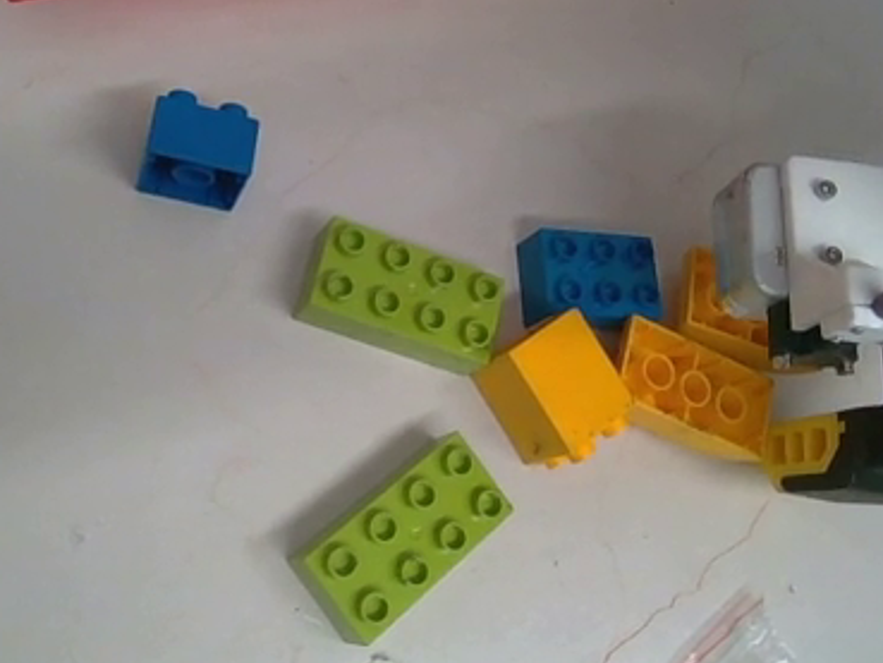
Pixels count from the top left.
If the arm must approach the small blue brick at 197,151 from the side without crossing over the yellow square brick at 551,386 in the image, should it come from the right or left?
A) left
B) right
A) left
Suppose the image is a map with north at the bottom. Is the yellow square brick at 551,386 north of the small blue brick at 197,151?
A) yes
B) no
A) yes
